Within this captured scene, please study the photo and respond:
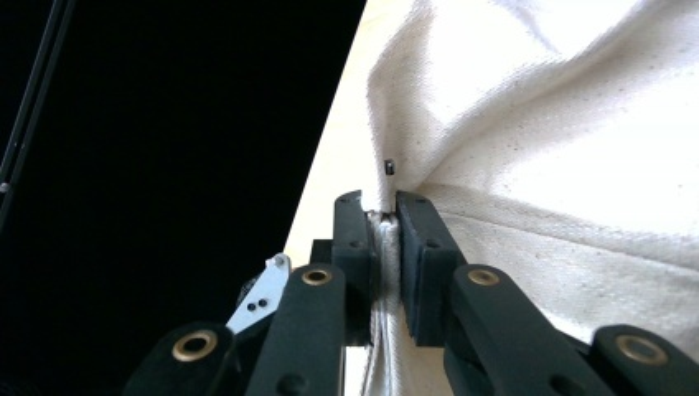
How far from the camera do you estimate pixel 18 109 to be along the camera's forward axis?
76.3 cm

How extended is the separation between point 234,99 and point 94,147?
1.129 ft

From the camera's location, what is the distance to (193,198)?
0.960 m

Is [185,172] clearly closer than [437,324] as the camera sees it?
No

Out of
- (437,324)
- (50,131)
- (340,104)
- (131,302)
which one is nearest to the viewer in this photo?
(437,324)

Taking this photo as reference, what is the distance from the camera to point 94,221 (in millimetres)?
871

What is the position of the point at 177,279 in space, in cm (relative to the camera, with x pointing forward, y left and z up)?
(99.8, 48.0, -22.9)

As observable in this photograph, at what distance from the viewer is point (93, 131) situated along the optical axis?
2.704ft

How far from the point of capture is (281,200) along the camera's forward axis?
3.520ft

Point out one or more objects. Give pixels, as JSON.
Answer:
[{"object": "cloth", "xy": [577, 124]}]

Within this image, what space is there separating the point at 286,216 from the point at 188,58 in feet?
1.636

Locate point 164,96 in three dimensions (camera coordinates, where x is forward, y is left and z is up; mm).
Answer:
(868, 450, 246)

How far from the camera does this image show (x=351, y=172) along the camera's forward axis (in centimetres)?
52.0

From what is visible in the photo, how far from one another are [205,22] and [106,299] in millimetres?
754

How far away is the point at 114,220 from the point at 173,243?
0.152 metres

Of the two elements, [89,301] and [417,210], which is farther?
[89,301]

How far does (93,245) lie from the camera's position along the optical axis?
2.901ft

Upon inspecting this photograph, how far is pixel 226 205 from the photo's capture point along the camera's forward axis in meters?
1.004
